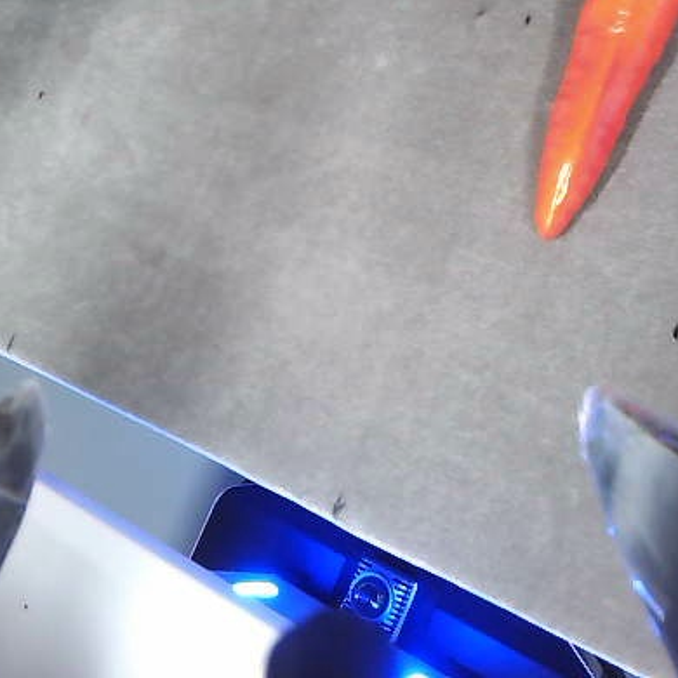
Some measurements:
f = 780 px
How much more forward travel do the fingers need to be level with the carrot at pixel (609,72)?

~221 millimeters

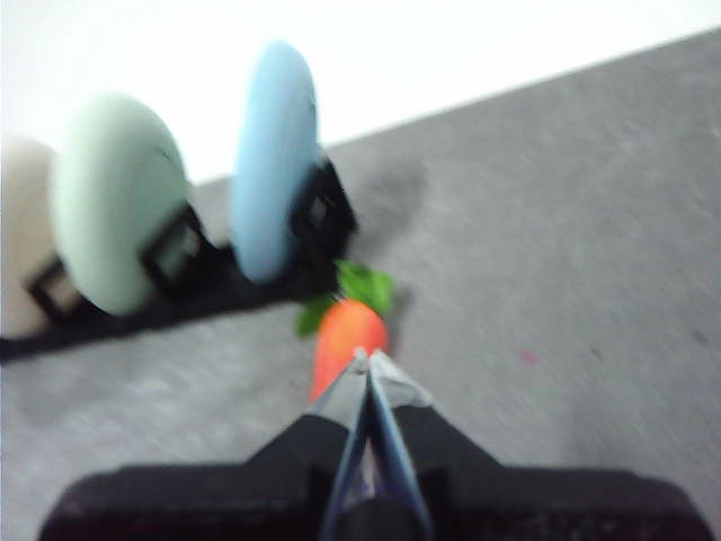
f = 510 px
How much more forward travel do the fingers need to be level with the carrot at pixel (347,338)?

~167 millimeters

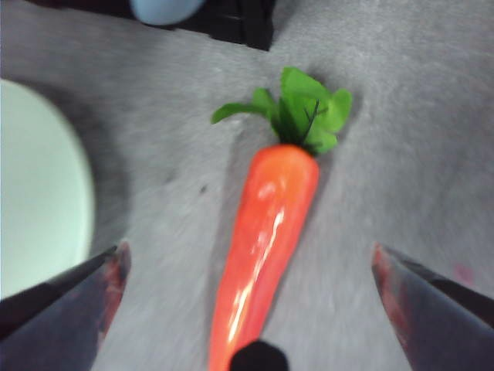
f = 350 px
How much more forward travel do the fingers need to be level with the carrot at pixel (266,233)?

~46 millimeters

